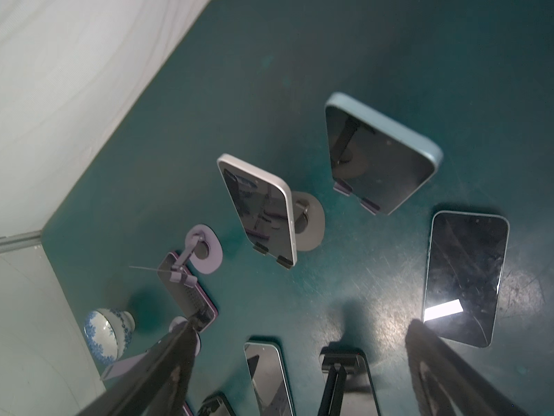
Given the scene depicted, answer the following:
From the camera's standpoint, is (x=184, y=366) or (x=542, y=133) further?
(x=542, y=133)

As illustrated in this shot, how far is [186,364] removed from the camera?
0.10 meters

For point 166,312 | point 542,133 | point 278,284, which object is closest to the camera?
point 542,133

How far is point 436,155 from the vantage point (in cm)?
11.1

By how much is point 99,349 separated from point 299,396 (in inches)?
18.40

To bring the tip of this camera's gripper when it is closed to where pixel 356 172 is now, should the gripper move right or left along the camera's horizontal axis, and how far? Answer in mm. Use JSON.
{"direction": "right", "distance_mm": 59}

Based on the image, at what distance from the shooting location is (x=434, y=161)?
11.2cm

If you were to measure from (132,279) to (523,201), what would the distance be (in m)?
0.71

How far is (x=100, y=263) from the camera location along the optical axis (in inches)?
25.07

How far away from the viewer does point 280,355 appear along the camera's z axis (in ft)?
1.30

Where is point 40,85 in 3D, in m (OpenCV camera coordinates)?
(-0.372, -0.182, 0.401)

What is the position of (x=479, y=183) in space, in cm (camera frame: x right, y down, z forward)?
(22.4, -2.6, 23.7)

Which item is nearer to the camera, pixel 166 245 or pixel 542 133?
pixel 542 133

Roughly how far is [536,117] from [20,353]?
1.06 meters

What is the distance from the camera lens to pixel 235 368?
0.46m

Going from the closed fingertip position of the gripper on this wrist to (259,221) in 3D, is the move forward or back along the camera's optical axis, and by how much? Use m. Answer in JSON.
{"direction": "forward", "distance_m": 0.151}

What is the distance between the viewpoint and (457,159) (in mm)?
244

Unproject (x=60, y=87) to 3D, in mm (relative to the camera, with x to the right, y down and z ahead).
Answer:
(-357, -187, 417)

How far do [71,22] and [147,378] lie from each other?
1.553 ft

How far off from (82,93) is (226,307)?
440 millimetres

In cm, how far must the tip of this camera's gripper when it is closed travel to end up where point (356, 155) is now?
11.9

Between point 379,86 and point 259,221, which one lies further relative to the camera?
point 379,86

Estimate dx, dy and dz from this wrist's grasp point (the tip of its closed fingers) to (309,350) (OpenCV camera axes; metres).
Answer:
(0.044, 0.162, 0.277)

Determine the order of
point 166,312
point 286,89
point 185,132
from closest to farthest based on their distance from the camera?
1. point 286,89
2. point 185,132
3. point 166,312

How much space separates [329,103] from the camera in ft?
0.43

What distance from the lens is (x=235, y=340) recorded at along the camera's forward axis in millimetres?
448

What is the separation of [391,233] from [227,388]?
1.399ft
